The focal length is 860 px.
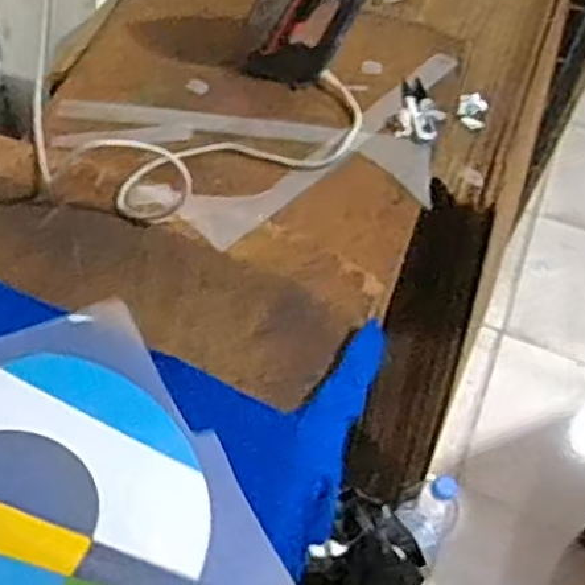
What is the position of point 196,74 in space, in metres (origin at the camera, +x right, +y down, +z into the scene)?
(-0.120, -0.267, 1.052)

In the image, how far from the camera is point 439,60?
1.102 m

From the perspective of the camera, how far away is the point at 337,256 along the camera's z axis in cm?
90.4

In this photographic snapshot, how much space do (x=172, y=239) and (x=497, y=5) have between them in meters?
0.639

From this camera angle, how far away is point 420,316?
4.211 ft

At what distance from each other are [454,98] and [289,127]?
0.684ft

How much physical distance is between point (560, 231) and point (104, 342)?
5.025 ft

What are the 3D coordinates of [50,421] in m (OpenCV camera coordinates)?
(-0.208, 0.111, 0.714)

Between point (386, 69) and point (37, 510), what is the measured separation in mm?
741

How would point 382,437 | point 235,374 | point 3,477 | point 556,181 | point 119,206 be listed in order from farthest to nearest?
point 556,181 > point 382,437 > point 119,206 > point 235,374 > point 3,477

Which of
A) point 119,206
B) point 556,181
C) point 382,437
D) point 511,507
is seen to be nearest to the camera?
point 119,206

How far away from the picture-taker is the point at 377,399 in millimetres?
1357

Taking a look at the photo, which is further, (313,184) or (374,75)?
(374,75)

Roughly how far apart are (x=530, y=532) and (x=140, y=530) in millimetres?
1170

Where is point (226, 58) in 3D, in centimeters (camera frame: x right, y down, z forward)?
(-8.3, -28.5, 105.3)

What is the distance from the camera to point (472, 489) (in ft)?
5.308

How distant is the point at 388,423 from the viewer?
1.376m

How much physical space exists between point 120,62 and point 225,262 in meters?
0.353

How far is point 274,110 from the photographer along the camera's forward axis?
1.063m

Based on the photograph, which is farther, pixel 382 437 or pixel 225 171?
pixel 382 437

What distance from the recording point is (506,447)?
170.0cm

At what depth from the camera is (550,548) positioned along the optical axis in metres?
1.648
